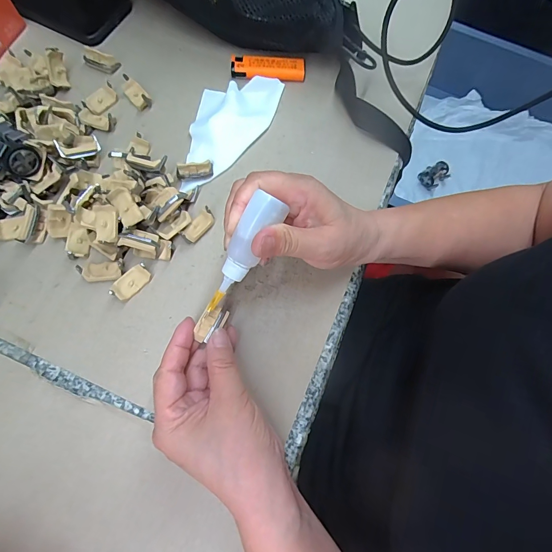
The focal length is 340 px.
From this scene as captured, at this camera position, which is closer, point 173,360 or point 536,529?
point 536,529

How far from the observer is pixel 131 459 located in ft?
0.84

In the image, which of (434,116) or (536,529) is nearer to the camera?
(536,529)

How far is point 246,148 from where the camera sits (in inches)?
13.66

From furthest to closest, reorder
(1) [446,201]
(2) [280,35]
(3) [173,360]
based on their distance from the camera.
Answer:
1. (2) [280,35]
2. (1) [446,201]
3. (3) [173,360]

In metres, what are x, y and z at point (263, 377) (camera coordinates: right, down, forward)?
(-0.010, 0.083, 0.280)

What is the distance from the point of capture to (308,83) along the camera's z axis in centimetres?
38.3

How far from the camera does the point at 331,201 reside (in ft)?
0.78

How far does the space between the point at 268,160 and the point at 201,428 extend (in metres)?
0.26

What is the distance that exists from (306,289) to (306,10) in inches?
10.82

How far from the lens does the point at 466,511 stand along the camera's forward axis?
0.16 m

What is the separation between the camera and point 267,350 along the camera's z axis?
0.29 meters

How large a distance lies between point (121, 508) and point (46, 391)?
105mm

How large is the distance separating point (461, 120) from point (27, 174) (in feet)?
2.49

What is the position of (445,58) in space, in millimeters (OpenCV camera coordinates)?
(332, -427, 671)

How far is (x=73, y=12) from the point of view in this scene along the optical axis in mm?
417

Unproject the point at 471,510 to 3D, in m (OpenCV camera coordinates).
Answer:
(0.091, 0.109, 0.159)

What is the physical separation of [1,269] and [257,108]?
0.928 feet

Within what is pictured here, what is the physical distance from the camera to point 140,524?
24.3 centimetres

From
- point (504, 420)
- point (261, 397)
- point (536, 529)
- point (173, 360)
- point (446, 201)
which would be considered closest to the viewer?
point (536, 529)

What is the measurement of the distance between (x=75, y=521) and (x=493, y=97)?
91.7 cm

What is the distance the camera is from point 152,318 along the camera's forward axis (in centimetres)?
29.0

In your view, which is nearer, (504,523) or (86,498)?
(504,523)
